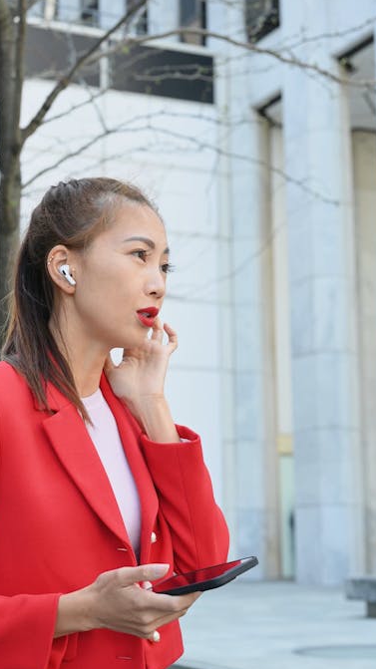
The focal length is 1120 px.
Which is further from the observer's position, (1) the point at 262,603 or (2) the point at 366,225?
(2) the point at 366,225

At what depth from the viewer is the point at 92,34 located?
72.7ft

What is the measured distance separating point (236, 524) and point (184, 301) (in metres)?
4.79

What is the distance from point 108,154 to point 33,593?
20.5 metres

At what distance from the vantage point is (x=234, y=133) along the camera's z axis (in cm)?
2414

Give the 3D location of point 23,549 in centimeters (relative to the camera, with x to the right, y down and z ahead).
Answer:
(-31, 41, 212)

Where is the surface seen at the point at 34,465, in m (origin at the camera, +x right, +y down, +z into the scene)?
(-0.30, 0.25, 2.18)

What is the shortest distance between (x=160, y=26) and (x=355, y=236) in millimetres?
6400

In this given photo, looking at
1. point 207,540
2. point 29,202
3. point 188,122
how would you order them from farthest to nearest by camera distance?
point 188,122 > point 29,202 > point 207,540

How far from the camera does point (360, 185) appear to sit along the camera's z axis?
24.8 metres

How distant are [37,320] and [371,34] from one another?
1901 centimetres

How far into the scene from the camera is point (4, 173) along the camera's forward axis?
5962 millimetres

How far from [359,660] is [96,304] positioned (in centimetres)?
752

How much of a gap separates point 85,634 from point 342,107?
795 inches

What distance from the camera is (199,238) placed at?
2374cm

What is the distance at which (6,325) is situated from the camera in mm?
2940

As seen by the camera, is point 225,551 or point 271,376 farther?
point 271,376

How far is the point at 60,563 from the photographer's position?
2139 mm

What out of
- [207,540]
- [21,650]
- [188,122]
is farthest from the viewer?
[188,122]

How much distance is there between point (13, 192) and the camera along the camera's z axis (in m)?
5.96

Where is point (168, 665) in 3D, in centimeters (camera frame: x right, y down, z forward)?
(-4, 71, 241)

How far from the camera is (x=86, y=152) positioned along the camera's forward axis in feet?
70.5
